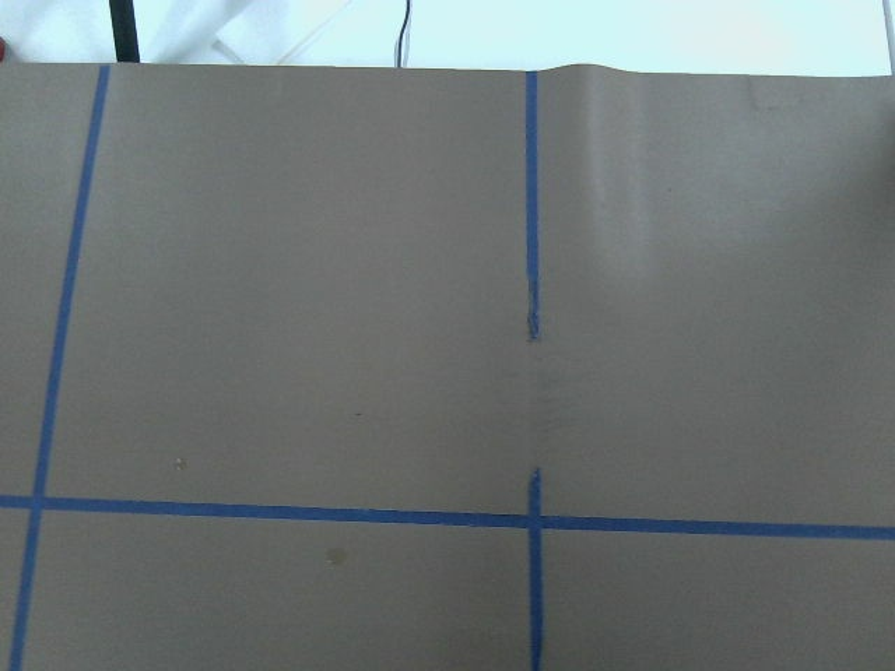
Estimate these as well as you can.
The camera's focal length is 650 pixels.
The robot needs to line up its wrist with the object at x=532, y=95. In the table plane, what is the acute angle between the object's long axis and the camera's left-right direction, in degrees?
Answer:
89°
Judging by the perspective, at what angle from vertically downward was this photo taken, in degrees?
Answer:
12°
